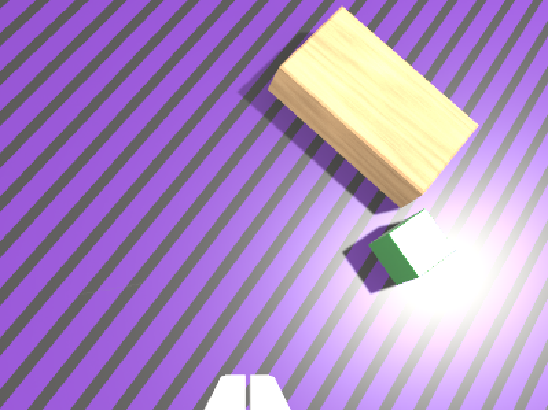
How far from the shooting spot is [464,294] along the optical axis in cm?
28.2

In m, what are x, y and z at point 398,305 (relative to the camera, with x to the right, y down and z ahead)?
(0.054, 0.044, 0.273)

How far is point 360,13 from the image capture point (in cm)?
31.2

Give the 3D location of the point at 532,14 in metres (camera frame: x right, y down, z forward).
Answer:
(0.139, -0.103, 0.339)

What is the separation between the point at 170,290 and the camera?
9.83 inches

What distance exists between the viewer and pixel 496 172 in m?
0.305

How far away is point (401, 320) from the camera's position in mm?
271

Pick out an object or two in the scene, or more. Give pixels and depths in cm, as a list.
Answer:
- cube (411, 247): 25.8 cm
- block (372, 107): 27.0 cm

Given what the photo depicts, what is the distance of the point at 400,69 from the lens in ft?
0.916

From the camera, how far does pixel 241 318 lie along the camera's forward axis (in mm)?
254

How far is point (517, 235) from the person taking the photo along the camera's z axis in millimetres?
297
